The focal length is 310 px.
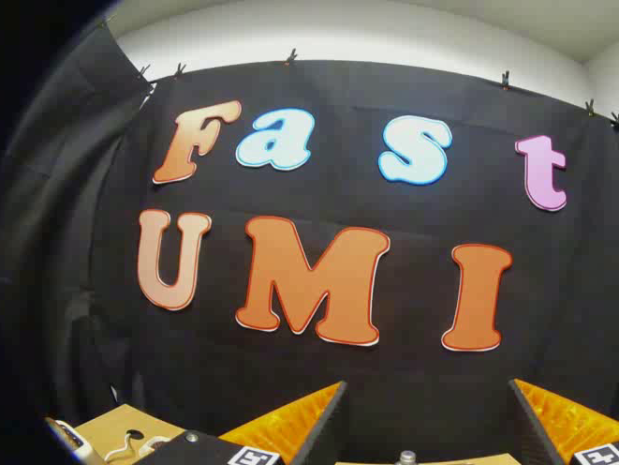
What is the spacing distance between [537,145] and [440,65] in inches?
24.43

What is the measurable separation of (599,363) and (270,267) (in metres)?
0.921

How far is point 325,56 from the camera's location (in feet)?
3.548

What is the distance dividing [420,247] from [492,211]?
217 mm

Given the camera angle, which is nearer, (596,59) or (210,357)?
(210,357)

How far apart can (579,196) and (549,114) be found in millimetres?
344

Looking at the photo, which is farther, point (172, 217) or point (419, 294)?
point (172, 217)

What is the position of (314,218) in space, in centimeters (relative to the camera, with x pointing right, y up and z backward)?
(1.0, 3.8, -76.2)

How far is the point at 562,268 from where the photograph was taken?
57.3cm

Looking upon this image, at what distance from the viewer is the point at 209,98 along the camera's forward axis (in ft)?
3.310

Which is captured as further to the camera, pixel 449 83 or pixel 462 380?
pixel 449 83

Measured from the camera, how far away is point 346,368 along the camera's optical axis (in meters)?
0.651

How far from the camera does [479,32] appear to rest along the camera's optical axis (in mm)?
1062

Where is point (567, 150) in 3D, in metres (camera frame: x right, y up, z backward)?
(0.730, 0.318, -0.653)

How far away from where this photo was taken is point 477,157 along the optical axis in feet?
2.316

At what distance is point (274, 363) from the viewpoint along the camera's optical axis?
703 mm

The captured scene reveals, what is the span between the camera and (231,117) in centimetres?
94.3

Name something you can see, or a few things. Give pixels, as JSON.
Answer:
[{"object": "white appliance", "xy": [76, 444]}]
